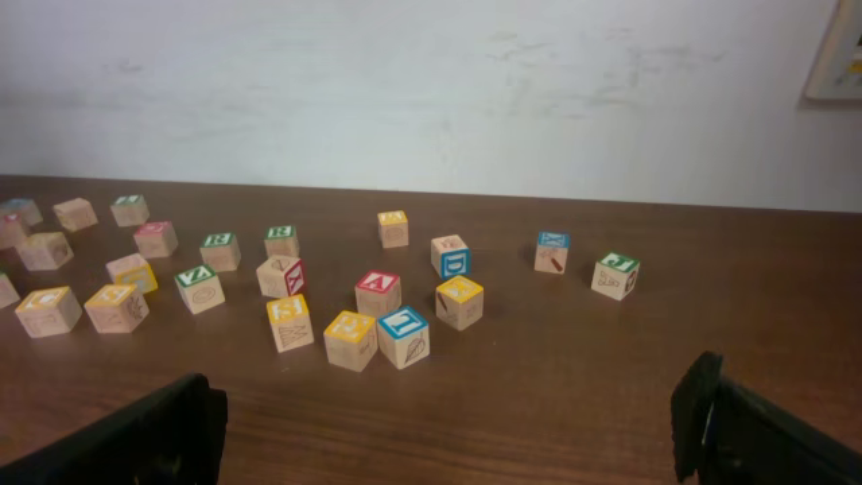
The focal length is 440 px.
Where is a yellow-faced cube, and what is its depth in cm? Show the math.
Position in the image: (49, 310)
Opposite edges: (45, 290), (52, 334)
Size in the image = √((52 - 45)² + (334 - 290)²) = 45 px
Actual size ≈ 3.9 cm
Distance = focal length × actual size / size in the image = 440 × 3.9 / 45 = 38.1 cm
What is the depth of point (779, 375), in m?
0.327
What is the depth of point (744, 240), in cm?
51.0
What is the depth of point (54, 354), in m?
0.360
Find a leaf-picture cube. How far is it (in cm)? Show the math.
Position in the image: (459, 291)
Opposite edges: (460, 276), (460, 329)
Size in the image = 329 - 276 = 53 px
Actual size ≈ 4.5 cm
Distance = focal length × actual size / size in the image = 440 × 4.5 / 53 = 37.4 cm
